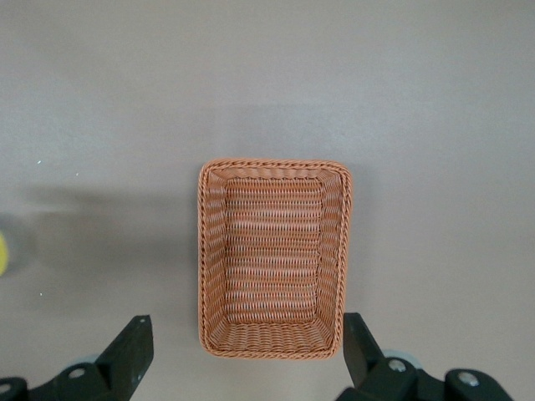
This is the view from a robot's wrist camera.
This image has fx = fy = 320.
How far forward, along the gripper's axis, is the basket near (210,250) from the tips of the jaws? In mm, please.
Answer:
374 millimetres.
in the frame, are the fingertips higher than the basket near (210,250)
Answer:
No.
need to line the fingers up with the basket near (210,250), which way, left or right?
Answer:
Left.
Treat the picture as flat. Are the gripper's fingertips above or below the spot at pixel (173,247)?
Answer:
Below.
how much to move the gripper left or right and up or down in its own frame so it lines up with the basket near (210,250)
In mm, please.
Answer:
Left: 85 millimetres, down: 65 millimetres.
